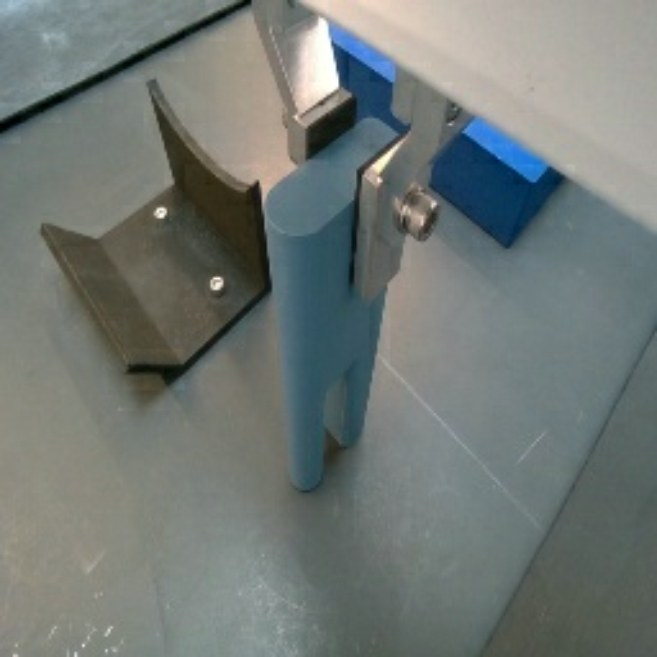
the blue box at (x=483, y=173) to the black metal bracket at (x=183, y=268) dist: 230 mm
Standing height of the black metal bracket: 62 mm
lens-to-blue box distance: 301 mm
